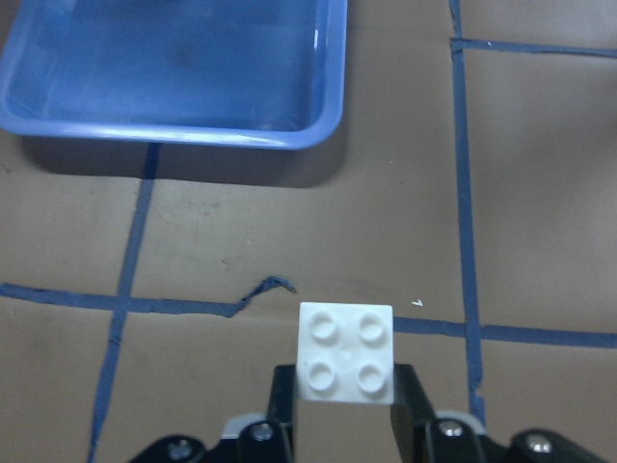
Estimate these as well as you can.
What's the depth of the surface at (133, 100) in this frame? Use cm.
Roughly 36.3 centimeters.
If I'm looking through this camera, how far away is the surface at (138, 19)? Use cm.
Roughly 39.2 centimeters.
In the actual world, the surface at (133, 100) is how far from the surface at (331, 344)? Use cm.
My estimate is 29.9 centimeters.
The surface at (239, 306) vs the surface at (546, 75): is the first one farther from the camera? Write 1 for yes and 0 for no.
0
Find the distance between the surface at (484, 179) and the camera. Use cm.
I'd estimate 33.6 centimeters.
